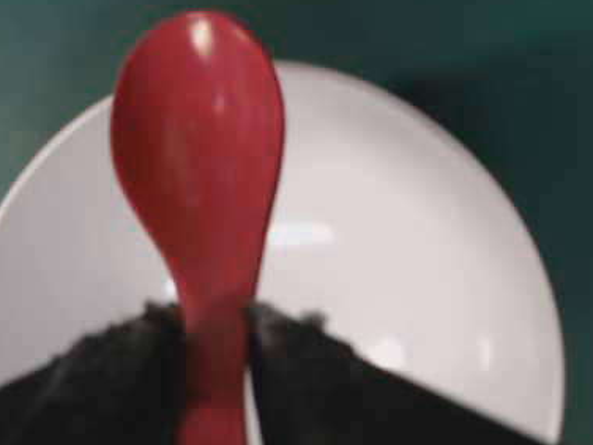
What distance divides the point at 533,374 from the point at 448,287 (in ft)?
0.152

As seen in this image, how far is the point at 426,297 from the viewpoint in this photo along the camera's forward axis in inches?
12.02

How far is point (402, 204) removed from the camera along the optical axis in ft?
0.980

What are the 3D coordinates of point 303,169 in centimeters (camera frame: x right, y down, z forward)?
(0.2, -1.6, 31.1)

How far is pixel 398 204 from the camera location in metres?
0.300

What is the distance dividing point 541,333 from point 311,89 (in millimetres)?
85

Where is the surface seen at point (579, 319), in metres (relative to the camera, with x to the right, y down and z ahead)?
(0.087, 0.030, 0.318)

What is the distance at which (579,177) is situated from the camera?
12.56 inches

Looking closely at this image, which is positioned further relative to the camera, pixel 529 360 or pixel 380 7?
pixel 380 7

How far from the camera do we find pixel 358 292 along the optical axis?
31.8 centimetres

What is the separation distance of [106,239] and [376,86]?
9.8 centimetres

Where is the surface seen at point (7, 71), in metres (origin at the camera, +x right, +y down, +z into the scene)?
(-0.100, -0.052, 0.354)

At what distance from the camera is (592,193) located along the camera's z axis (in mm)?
318

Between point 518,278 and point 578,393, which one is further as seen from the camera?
point 578,393

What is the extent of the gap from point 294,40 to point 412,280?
0.087m

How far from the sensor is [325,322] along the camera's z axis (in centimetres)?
32.0

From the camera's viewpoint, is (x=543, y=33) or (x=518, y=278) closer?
(x=518, y=278)

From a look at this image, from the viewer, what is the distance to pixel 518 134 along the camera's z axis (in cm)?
32.3

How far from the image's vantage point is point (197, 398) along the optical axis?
0.156m

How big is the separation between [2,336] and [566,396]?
0.173 metres

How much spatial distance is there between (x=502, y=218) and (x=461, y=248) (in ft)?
0.100
